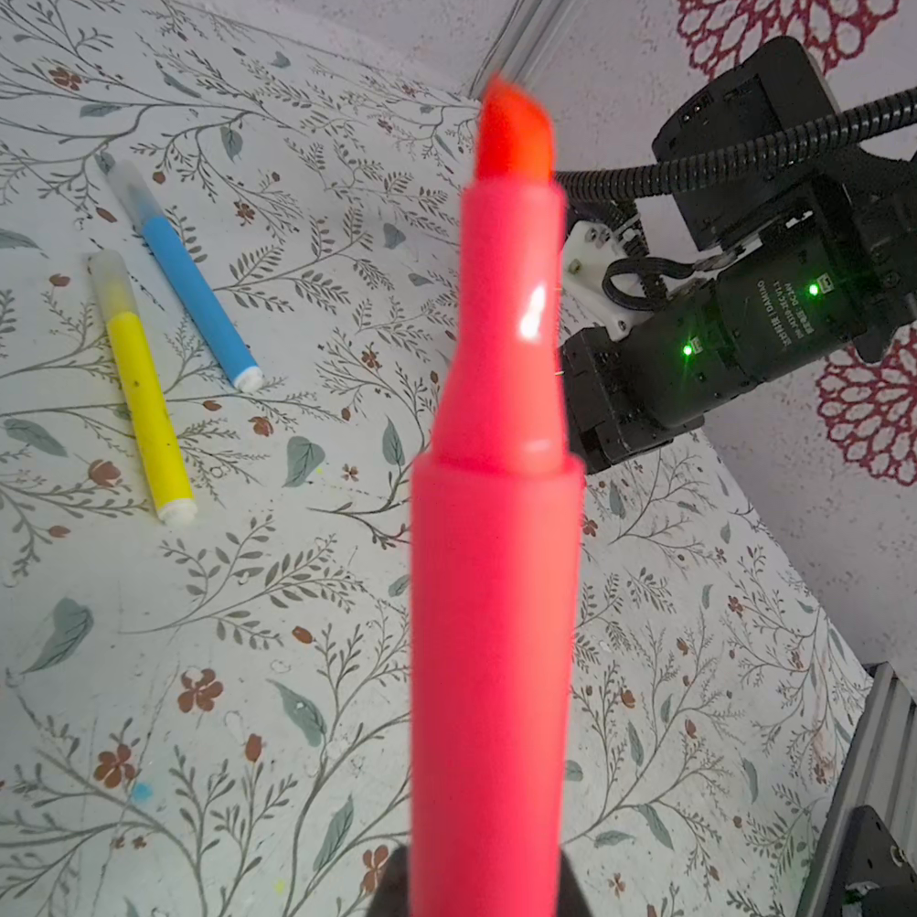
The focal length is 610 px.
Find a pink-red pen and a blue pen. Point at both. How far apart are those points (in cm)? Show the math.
Pink-red pen: at (500, 474), depth: about 5.1 cm
Blue pen: at (189, 283), depth: about 31.2 cm
Difference in the image plane: about 18.6 cm
Depth difference = 31.2 - 5.1 = 26.1 cm
Distance = sqrt(difference in the image plane^2 + depth difference^2) = sqrt(18.6^2 + 26.1^2) = 32.0 cm
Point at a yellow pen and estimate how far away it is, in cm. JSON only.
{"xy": [159, 447], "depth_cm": 26.0}
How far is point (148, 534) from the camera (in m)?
0.253
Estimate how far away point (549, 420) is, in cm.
5.2
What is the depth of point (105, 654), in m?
0.224
